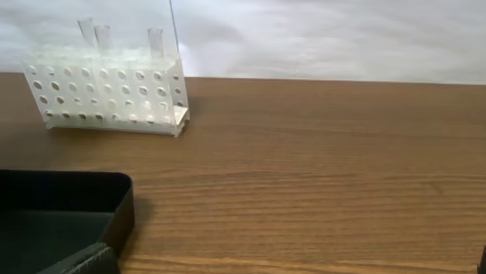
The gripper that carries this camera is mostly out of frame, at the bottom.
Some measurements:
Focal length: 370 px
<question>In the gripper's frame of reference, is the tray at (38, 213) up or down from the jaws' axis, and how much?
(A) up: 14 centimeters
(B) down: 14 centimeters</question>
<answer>(B)</answer>
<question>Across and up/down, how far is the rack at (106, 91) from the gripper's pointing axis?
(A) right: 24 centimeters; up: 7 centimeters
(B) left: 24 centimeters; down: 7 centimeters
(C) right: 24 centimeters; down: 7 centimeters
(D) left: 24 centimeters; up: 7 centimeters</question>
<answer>(B)</answer>
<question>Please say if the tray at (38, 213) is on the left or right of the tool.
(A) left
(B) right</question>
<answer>(A)</answer>
